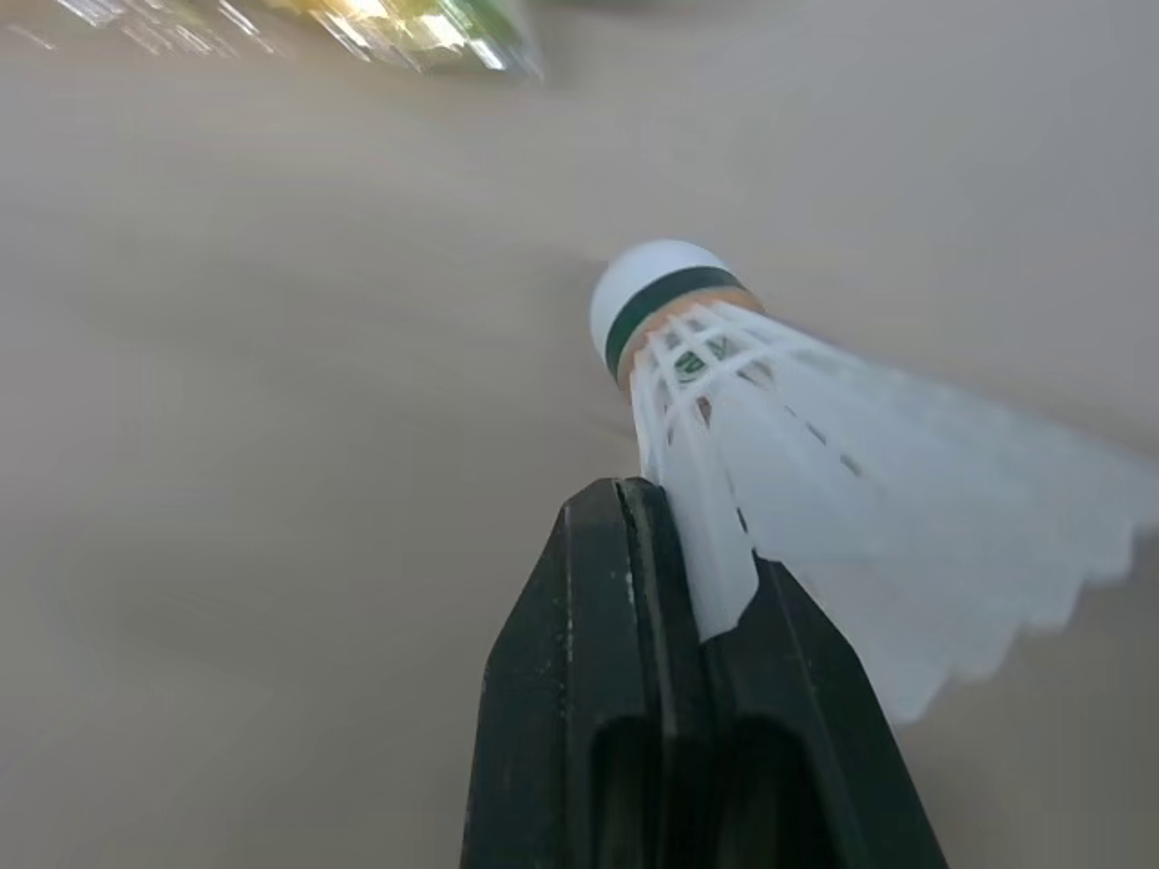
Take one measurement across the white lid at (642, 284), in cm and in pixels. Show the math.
Real size ≈ 2.3 cm
Opposite edges: (591, 320), (696, 247)
Size in pixels = √((696 - 591)² + (320 - 247)²) = 128 px
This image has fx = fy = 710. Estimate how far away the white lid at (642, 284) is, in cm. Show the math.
Distance from the camera = focal length × real size / size in pixels = 710 × 2.3 / 128 = 12.8 cm
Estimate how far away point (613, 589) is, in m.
0.066
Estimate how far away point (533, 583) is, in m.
0.070
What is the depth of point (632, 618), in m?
0.064
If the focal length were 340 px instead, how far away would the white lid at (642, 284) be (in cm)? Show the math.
Distance from the camera = focal length × real size / size in pixels = 340 × 2.3 / 128 = 6.1 cm
